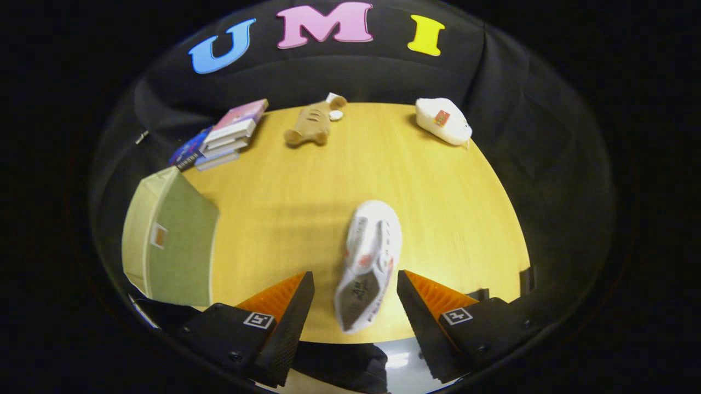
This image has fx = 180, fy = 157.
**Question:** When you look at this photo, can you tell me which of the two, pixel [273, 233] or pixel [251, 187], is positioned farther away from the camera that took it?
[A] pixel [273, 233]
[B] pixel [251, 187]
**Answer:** B

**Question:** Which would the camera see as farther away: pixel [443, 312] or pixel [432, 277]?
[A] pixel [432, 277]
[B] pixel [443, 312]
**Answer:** A

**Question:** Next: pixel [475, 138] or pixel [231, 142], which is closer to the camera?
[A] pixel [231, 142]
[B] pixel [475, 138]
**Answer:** A

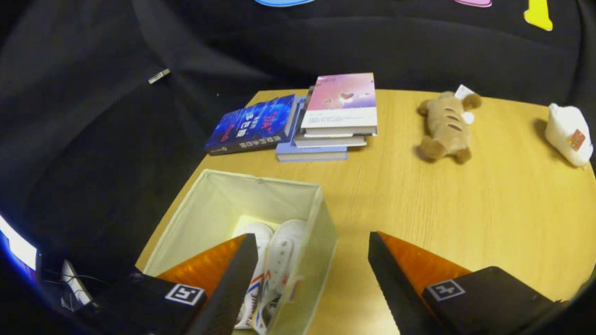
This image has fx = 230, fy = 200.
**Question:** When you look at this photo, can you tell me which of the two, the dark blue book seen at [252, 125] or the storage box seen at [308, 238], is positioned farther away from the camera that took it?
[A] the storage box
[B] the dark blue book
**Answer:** B

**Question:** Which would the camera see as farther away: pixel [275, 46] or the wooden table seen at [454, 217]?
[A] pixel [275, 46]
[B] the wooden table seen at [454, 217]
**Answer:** A

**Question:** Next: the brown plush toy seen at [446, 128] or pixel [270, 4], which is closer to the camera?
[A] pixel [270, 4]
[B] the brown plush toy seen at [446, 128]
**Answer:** B

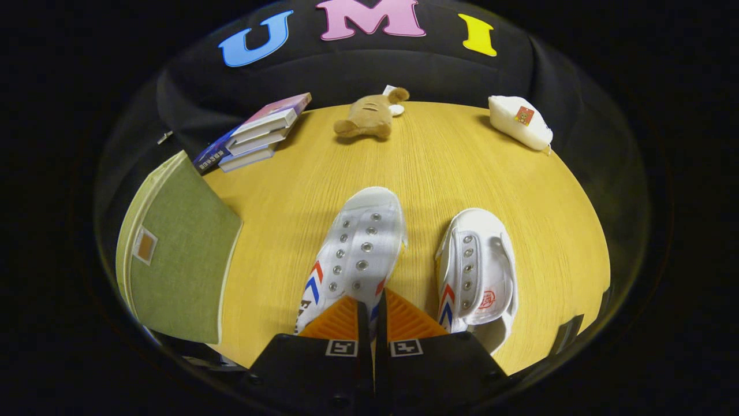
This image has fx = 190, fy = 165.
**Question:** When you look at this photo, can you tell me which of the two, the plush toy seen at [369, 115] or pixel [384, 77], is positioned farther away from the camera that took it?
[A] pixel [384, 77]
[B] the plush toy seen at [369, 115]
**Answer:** A

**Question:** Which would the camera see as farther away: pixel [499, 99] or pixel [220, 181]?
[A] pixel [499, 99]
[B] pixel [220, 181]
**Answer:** B

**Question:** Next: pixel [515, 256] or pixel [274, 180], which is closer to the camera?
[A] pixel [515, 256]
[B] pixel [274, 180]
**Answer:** A

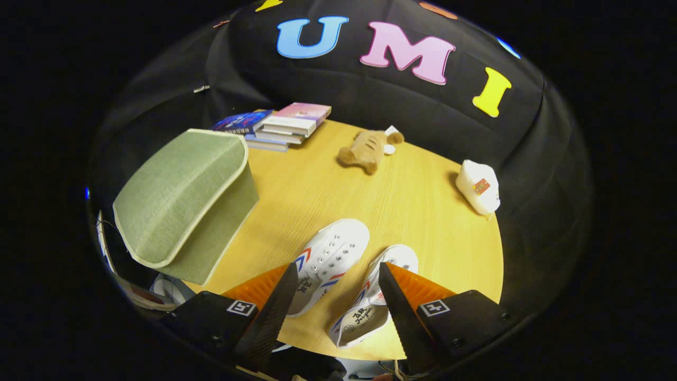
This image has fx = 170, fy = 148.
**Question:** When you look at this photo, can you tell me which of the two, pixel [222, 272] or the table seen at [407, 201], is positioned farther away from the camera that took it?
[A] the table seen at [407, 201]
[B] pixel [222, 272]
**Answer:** A

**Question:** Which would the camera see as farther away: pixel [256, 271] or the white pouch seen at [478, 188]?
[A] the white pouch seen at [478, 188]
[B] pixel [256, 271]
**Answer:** A

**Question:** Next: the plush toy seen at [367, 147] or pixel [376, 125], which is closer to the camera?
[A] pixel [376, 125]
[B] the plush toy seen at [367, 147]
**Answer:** B

